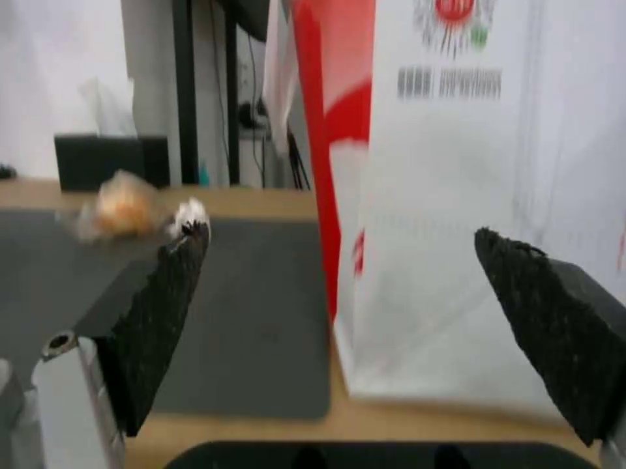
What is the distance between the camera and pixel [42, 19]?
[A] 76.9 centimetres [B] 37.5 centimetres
A

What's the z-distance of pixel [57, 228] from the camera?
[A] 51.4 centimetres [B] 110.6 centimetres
A

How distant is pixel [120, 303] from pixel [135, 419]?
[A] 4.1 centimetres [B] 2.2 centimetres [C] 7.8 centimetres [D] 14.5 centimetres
B

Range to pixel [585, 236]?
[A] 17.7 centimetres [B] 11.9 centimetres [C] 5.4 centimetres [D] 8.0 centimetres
A

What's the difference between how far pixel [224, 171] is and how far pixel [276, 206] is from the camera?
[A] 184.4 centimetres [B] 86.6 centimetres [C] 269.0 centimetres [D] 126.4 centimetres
B

